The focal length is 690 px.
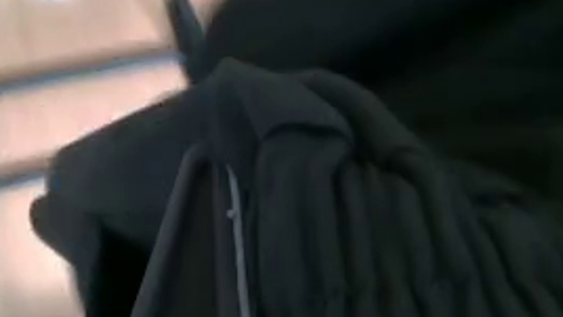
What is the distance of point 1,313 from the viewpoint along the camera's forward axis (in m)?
1.081

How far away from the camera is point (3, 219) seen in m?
1.124

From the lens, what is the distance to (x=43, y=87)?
120.1cm

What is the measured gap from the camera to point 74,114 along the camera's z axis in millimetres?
1210

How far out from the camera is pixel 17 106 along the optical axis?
3.869ft

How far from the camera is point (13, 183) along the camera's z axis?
1143 mm

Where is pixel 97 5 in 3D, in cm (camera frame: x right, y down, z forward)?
(-34.7, -28.8, 127.6)

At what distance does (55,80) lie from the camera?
120.8 cm

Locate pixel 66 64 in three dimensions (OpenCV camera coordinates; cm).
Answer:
(-39.4, -17.3, 122.9)

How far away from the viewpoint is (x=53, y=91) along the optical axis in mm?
1207

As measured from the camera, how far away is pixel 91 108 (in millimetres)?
1223
